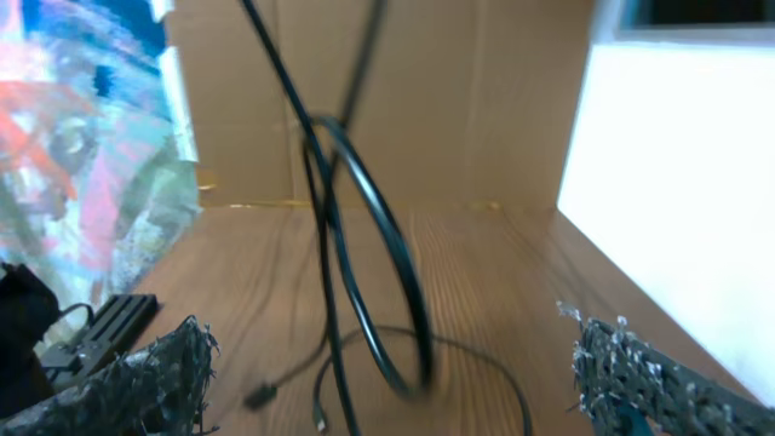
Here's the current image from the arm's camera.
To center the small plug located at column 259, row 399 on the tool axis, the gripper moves 0.137 m left and 0.289 m down.
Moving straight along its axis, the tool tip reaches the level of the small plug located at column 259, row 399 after 0.233 m.
